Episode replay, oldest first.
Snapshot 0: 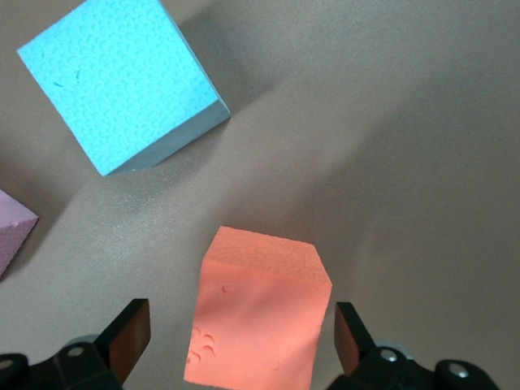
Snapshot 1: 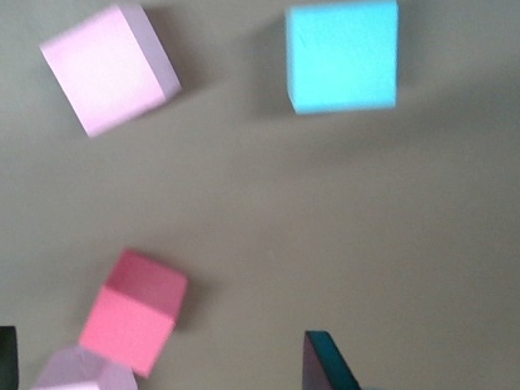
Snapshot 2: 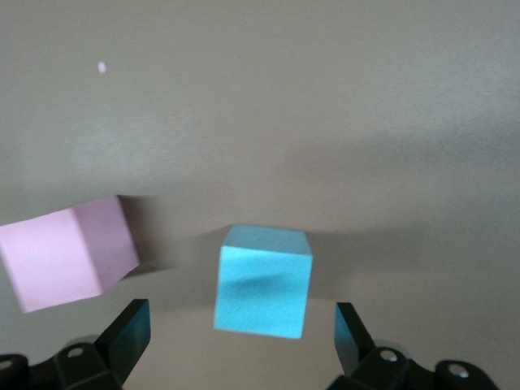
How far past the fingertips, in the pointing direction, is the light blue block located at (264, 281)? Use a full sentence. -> The approach depth from the fingertips to the light blue block located at (264, 281) is about 4.2 centimeters.
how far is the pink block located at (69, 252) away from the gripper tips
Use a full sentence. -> The pink block located at (69, 252) sits 13.2 centimeters from the gripper's fingertips.
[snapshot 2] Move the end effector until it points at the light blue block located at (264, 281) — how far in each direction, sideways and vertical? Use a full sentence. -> To aim the arm at the light blue block located at (264, 281), jog it 1.1 centimeters to the right and 0.4 centimeters up.
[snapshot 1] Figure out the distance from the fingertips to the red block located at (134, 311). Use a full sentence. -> The separation between the fingertips and the red block located at (134, 311) measures 20.3 centimeters.
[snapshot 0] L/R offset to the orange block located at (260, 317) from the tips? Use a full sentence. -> The lateral move that lines the hand up with the orange block located at (260, 317) is 0.9 centimeters to the right.
